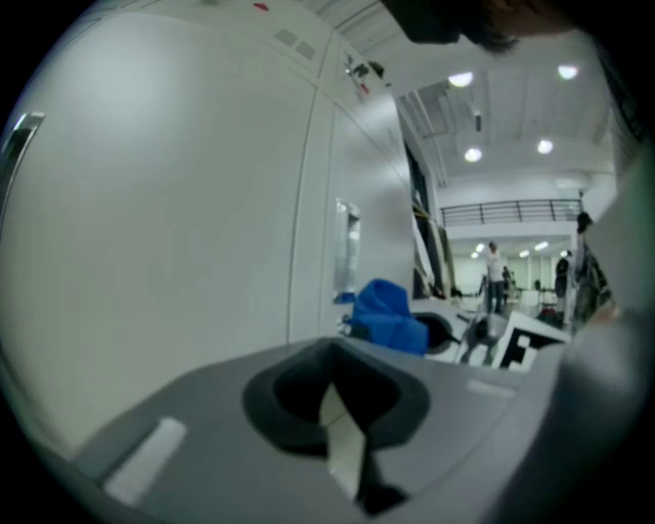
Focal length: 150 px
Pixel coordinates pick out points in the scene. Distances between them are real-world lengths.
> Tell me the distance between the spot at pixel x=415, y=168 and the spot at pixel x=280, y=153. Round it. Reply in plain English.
The distance from the spot at pixel x=415, y=168 to the spot at pixel x=280, y=153 is 483 centimetres.
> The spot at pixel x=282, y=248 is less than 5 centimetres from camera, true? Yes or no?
no
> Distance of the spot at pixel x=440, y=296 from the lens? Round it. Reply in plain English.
From where the picture was taken, the spot at pixel x=440, y=296 is about 83 centimetres away.
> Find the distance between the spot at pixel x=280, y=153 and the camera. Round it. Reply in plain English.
The camera's distance to the spot at pixel x=280, y=153 comes out to 10 centimetres.
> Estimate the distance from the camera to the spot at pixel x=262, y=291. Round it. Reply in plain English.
The spot at pixel x=262, y=291 appears at a camera distance of 10 centimetres.
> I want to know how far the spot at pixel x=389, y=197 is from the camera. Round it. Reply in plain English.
The camera's distance to the spot at pixel x=389, y=197 comes out to 25 centimetres.
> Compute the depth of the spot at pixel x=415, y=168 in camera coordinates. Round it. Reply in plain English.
Relative to the camera, the spot at pixel x=415, y=168 sits at a depth of 350 centimetres.
